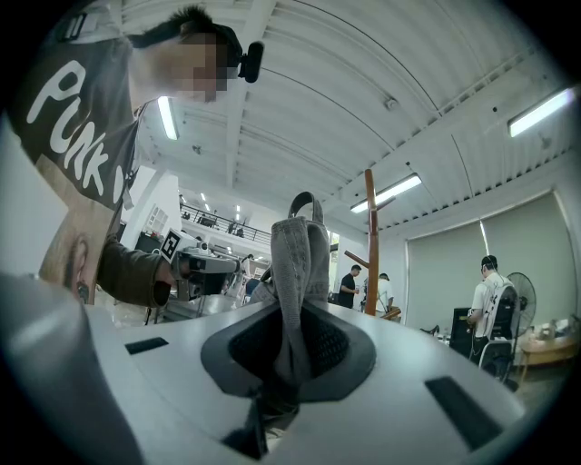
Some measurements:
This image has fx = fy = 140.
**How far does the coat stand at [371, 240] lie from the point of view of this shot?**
0.43m

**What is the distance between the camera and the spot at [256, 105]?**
1.24m

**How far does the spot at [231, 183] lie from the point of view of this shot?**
2.45m

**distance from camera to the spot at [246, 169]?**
2.31m

